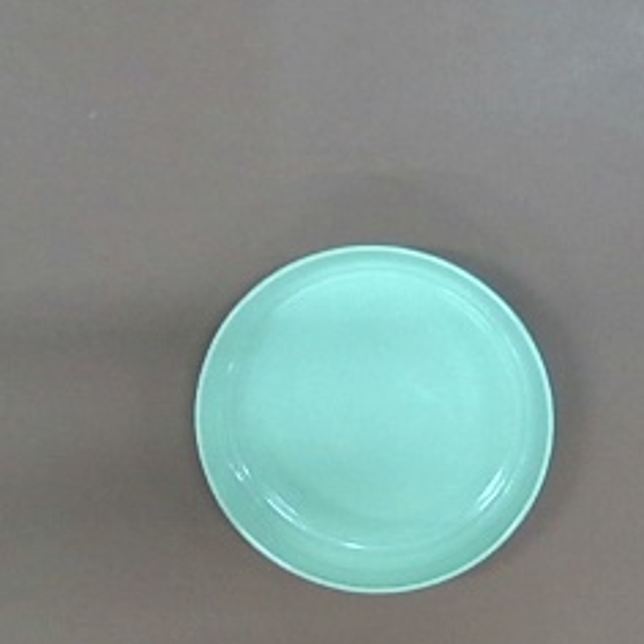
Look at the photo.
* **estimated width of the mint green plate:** 7.7in
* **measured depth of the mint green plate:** 23.7in
